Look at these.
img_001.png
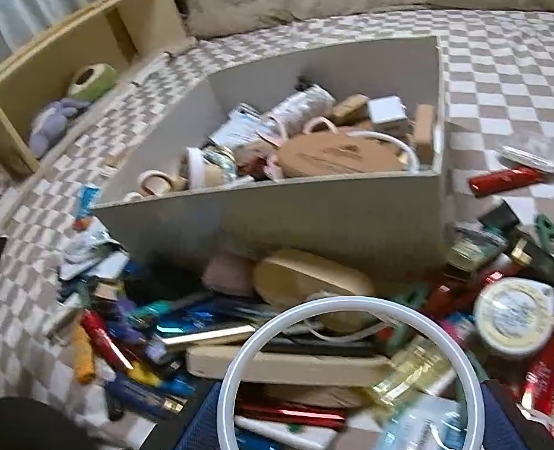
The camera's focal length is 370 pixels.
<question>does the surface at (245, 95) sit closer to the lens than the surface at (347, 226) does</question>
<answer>No.</answer>
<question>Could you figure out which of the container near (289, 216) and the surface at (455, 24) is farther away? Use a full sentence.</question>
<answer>Seen from the camera, of the container near (289, 216) and the surface at (455, 24) the further one is the surface at (455, 24).</answer>
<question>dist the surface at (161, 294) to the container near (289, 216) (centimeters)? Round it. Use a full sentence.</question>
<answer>The distance separating the surface at (161, 294) and the container near (289, 216) is roughly 15 cm.</answer>
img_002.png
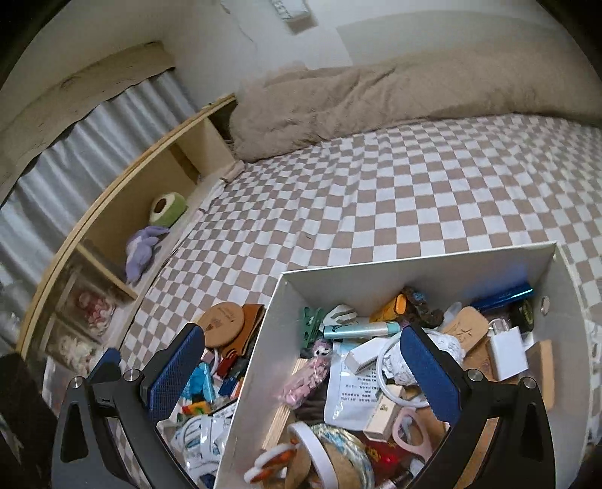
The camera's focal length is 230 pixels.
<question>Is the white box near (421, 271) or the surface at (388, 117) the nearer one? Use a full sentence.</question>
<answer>In this photo, of the white box near (421, 271) and the surface at (388, 117), the one closer to the camera is the white box near (421, 271).</answer>
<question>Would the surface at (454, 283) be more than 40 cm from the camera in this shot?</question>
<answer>No.</answer>
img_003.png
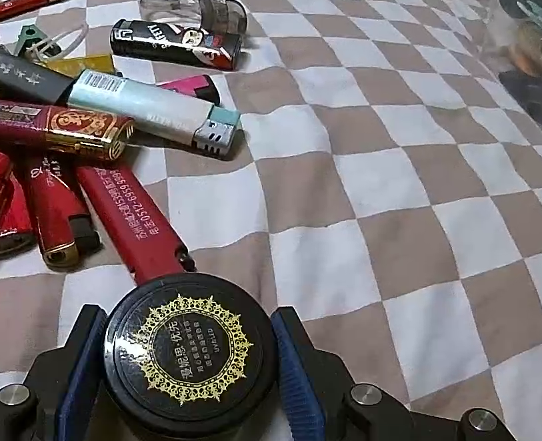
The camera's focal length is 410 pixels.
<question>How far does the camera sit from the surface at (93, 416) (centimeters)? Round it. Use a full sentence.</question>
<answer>The surface at (93, 416) lies at roughly 11 cm from the camera.</answer>
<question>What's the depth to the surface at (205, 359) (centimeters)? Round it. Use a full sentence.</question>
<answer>The scene depth at the surface at (205, 359) is 10 cm.</answer>
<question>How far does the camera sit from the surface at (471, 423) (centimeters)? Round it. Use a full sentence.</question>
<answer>The camera sees the surface at (471, 423) at a depth of 7 cm.</answer>
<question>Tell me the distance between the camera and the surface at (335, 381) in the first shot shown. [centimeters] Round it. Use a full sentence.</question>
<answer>Along the camera's viewing axis, the surface at (335, 381) in the first shot shown is 21 cm out.</answer>
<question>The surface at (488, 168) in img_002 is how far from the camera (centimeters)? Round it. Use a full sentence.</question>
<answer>The surface at (488, 168) in img_002 appears at a camera distance of 35 cm.</answer>
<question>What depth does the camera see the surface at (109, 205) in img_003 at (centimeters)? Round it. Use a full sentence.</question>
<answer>The surface at (109, 205) in img_003 lies at roughly 15 cm from the camera.</answer>
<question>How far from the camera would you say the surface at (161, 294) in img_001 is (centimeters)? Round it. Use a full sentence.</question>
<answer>The camera's distance to the surface at (161, 294) in img_001 comes out to 32 cm.</answer>
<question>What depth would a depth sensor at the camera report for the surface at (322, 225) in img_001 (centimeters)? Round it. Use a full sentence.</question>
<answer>The depth of the surface at (322, 225) in img_001 is 24 cm.</answer>
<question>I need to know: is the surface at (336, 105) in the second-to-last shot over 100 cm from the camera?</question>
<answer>No.</answer>
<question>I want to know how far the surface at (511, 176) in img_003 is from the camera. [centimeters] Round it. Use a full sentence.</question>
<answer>Measured from the camera, the surface at (511, 176) in img_003 is 21 cm away.</answer>
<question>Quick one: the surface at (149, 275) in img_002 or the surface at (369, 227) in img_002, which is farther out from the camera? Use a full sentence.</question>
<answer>Of the surface at (369, 227) in img_002 and the surface at (149, 275) in img_002, the more remote from the camera is the surface at (149, 275) in img_002.</answer>
